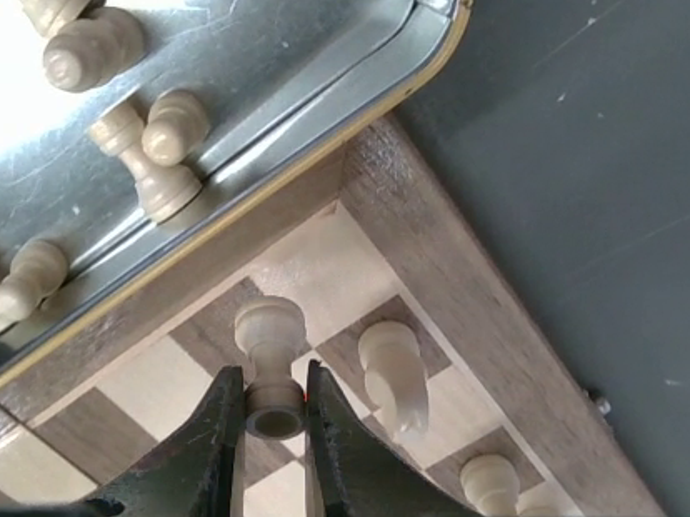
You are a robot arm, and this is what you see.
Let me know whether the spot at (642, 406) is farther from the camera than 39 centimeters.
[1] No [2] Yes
[1]
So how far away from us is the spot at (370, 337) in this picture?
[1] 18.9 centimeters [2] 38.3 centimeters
[1]
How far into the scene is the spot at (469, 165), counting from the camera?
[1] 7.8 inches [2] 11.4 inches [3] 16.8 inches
[1]
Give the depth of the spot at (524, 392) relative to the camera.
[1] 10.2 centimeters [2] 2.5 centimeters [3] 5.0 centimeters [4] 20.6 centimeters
[4]
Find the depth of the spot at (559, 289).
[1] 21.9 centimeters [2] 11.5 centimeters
[1]
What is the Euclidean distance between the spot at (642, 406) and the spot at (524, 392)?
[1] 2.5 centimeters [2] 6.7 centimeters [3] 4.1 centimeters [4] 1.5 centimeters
[2]
